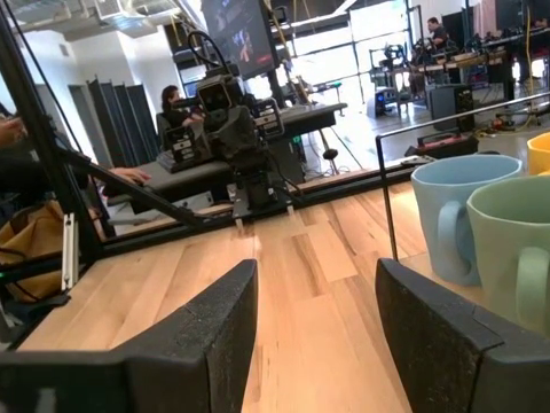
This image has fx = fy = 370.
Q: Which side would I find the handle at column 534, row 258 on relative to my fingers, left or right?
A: right
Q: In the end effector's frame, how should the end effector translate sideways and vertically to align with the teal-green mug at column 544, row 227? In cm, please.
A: right by 13.3 cm / down by 2.6 cm
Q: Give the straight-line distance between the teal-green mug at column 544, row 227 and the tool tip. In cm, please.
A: about 16.3 cm
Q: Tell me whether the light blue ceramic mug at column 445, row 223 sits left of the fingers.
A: no
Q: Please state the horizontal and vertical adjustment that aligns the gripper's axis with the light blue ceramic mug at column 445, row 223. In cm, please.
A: right by 10.8 cm / down by 5.2 cm
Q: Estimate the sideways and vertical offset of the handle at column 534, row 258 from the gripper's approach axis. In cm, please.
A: right by 12.7 cm / down by 4.2 cm
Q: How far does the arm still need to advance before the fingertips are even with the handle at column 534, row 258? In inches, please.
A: about 3.4 in
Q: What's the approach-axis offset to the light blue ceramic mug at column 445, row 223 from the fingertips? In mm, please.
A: about 161 mm
